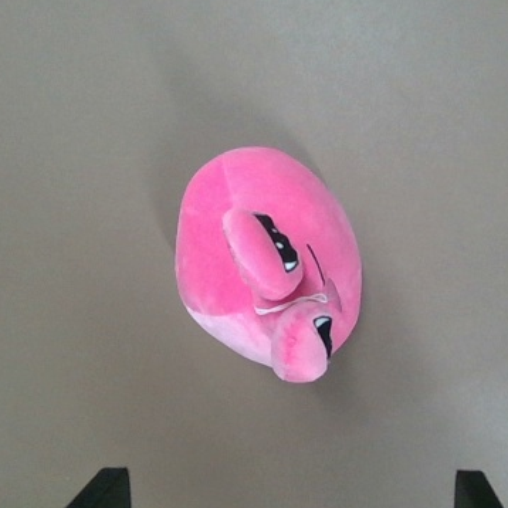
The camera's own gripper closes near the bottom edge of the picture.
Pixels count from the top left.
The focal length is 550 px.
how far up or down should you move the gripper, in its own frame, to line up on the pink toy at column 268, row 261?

The gripper should go 6.9 cm up.

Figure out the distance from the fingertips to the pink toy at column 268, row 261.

Distance is 18.3 cm.

